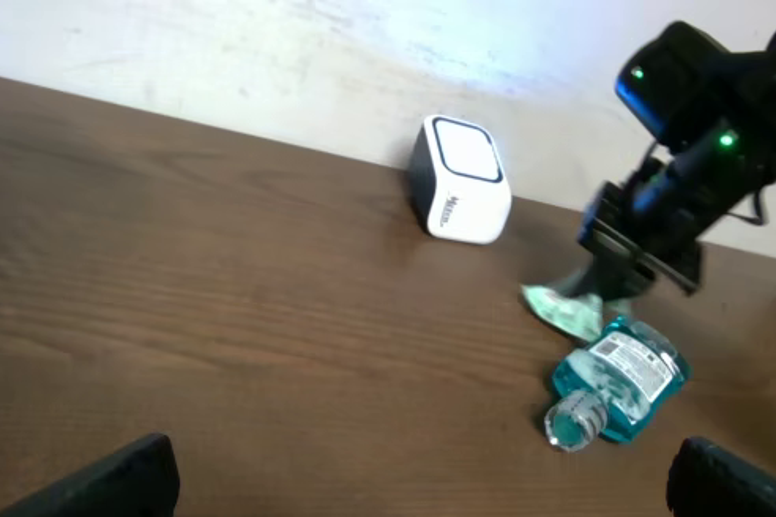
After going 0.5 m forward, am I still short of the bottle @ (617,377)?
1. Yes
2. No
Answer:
2
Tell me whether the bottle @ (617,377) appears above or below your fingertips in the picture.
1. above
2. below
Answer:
1
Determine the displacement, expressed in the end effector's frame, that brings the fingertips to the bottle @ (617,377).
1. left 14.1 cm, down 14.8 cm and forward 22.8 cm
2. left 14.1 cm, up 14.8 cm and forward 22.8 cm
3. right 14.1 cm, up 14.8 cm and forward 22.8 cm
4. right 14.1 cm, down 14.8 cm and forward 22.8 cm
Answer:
4
